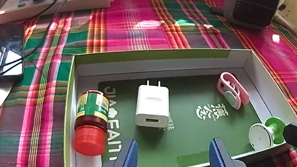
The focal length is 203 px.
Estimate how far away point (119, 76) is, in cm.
24.4
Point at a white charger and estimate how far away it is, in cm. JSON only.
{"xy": [151, 105], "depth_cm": 19.8}
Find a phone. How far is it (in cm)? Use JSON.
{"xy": [1, 53], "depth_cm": 21.1}
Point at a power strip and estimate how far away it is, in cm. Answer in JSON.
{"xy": [57, 3], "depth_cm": 32.4}
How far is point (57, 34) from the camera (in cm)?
28.9
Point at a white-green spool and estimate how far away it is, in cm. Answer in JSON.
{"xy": [266, 133], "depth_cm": 18.3}
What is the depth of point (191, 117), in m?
0.221
